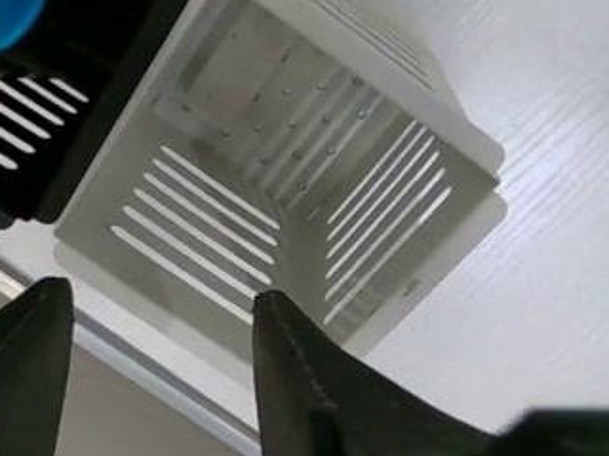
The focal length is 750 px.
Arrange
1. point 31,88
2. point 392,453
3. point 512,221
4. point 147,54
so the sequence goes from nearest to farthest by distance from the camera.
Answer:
point 392,453
point 147,54
point 31,88
point 512,221

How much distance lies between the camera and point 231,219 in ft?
0.82

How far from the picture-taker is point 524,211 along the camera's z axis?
285 mm

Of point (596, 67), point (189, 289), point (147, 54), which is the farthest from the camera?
point (596, 67)

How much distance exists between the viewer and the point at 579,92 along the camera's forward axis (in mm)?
265

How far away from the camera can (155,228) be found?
213 millimetres

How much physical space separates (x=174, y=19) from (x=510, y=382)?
225 millimetres

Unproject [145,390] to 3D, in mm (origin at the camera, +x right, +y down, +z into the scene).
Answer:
(-75, 77, 347)

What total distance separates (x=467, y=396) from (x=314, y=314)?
133 mm

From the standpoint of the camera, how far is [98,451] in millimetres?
321

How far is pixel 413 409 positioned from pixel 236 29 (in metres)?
0.19

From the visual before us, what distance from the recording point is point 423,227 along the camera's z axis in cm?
18.4

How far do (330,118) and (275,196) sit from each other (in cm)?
3.7

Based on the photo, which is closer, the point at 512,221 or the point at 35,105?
the point at 35,105

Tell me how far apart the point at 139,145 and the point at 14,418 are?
0.15 metres

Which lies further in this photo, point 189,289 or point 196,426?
point 196,426

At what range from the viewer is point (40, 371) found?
12.3cm

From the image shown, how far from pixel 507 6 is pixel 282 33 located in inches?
2.87

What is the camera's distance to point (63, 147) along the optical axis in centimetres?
21.1

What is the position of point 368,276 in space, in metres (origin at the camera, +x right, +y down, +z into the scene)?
(0.016, 0.013, 0.201)

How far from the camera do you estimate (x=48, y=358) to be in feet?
0.43

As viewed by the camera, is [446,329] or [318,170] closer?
[318,170]

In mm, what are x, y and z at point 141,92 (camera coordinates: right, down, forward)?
(-36, -30, 161)
